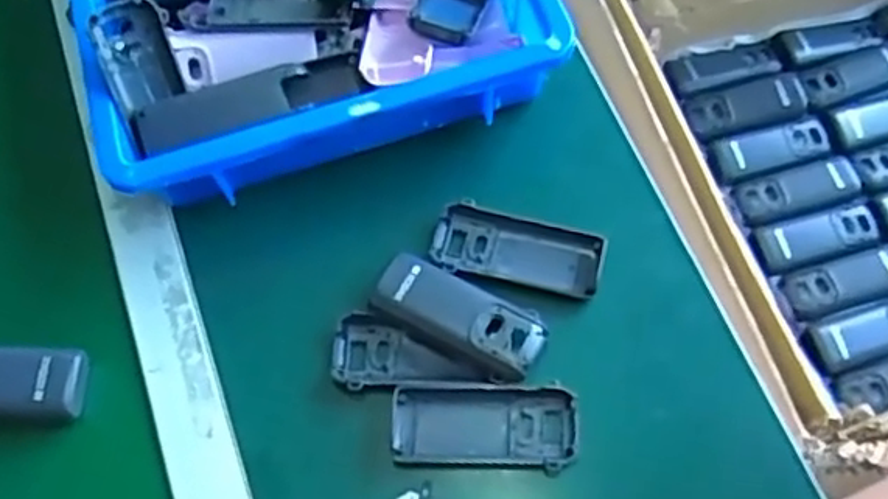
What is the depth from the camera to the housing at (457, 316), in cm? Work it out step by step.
Edge pixels: (378, 278), (537, 360)
Actual size across the view ~ 10.7 cm
Apparent size = sqrt((537 - 378)**2 + (360 - 278)**2) = 179 px
Focal length ~ 920 px
Depth = focal length * actual size / apparent size = 920 * 10.7 / 179 = 55.0 cm
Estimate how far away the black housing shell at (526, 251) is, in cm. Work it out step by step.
Edge pixels: (433, 231), (600, 273)
Actual size across the view ~ 11.0 cm
Apparent size = sqrt((600 - 433)**2 + (273 - 231)**2) = 172 px
Depth = focal length * actual size / apparent size = 920 * 11.0 / 172 = 58.8 cm
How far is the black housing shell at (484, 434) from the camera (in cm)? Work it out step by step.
Edge pixels: (391, 424), (577, 430)
Actual size across the view ~ 10.7 cm
Apparent size = sqrt((577 - 391)**2 + (430 - 424)**2) = 186 px
Depth = focal length * actual size / apparent size = 920 * 10.7 / 186 = 52.9 cm
